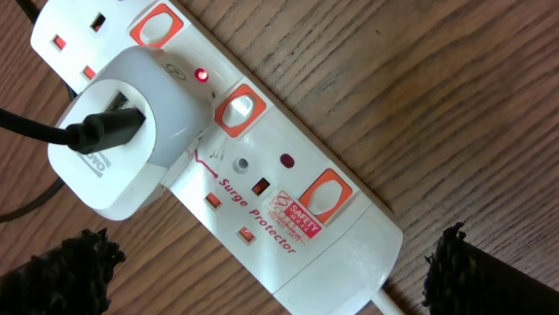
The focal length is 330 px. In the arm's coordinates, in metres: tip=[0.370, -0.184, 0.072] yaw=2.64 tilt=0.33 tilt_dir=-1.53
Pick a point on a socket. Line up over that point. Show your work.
Socket: pixel (287, 206)
Going straight down, the gripper lands at: (295, 188)
Offset right in the image ≈ -0.004 m
Offset up in the image ≈ -0.009 m
Image right, in the arm's axes = (cos(yaw), sin(yaw)) = (cos(2.64), sin(2.64)) = (-0.877, 0.481)
Image up, in the arm's axes = (-sin(yaw), cos(yaw)) = (-0.481, -0.877)
Move = offset right × image right + offset up × image up = -0.004 × (-0.877, 0.481) + (-0.009) × (-0.481, -0.877) = (0.008, 0.006) m
Goal = tip + move = (0.370, -0.184) + (0.008, 0.006) = (0.378, -0.178) m
Distance to move = √(0.008² + 0.006²) = 0.010 m
Lined up before the move (within 0.02 m)? 0.010 < 0.02, so yes
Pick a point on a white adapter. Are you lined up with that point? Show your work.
White adapter: pixel (128, 145)
Going straight down, the gripper lands at: (295, 188)
Offset right in the image ≈ -0.060 m
Offset up in the image ≈ 0.023 m
Image right, in the arm's axes = (cos(yaw), sin(yaw)) = (cos(2.64), sin(2.64)) = (-0.877, 0.481)
Image up, in the arm's axes = (-sin(yaw), cos(yaw)) = (-0.481, -0.877)
Move = offset right × image right + offset up × image up = -0.060 × (-0.877, 0.481) + 0.023 × (-0.481, -0.877) = (0.042, -0.049) m
Goal = tip + move = (0.370, -0.184) + (0.042, -0.049) = (0.412, -0.233) m
Distance to move = √(0.042² + (-0.049)²) = 0.065 m
Lined up (within 0.02 m)? 0.065 ≥ 0.02, so no
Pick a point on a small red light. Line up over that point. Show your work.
Small red light: pixel (200, 75)
Going straight down, the gripper lands at: (295, 188)
Offset right in the image ≈ -0.044 m
Offset up in the image ≈ 0.050 m
Image right, in the arm's axes = (cos(yaw), sin(yaw)) = (cos(2.64), sin(2.64)) = (-0.877, 0.481)
Image up, in the arm's axes = (-sin(yaw), cos(yaw)) = (-0.481, -0.877)
Move = offset right × image right + offset up × image up = -0.044 × (-0.877, 0.481) + 0.050 × (-0.481, -0.877) = (0.015, -0.065) m
Goal = tip + move = (0.370, -0.184) + (0.015, -0.065) = (0.385, -0.249) m
Distance to move = √(0.015² + (-0.065)²) = 0.067 m
Lined up before the move (within 0.02 m)? 0.067 ≥ 0.02, so no
